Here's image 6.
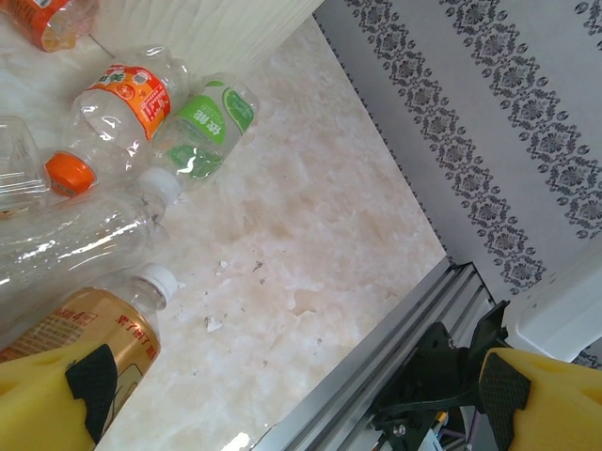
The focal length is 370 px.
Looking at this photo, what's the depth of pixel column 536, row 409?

7.4 centimeters.

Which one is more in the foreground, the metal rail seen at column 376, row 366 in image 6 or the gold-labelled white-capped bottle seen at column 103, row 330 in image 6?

The gold-labelled white-capped bottle.

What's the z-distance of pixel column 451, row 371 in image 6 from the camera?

39.6 centimeters.

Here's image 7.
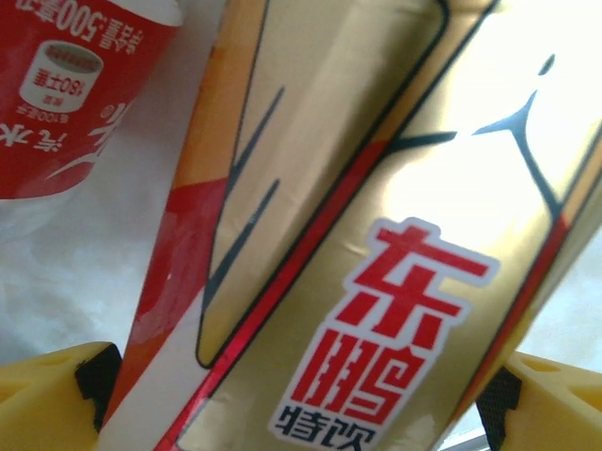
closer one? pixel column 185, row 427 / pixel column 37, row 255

Pixel column 185, row 427.

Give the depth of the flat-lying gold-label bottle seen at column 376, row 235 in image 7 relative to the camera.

5.2 centimeters.

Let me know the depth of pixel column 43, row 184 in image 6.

22.0 centimeters.

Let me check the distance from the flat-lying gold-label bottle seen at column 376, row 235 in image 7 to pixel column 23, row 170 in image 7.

6.8 centimeters.

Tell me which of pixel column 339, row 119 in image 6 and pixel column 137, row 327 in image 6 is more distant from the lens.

Pixel column 339, row 119 in image 6.

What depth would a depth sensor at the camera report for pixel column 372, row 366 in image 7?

5.9 centimeters.

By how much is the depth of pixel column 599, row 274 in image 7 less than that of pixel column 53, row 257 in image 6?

10.7 centimeters.

